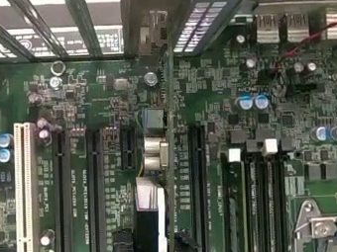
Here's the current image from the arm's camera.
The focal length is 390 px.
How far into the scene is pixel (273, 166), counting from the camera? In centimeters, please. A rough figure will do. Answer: About 24 centimeters from the camera.
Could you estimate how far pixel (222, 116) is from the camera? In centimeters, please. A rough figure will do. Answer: I'd say 24 centimeters.
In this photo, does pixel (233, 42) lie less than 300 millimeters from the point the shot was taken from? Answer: Yes.
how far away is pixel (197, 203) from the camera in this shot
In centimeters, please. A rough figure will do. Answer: Close to 24 centimeters.
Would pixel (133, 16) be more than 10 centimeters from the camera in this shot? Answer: Yes.
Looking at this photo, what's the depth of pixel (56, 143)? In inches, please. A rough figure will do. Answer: Its depth is about 9 inches.
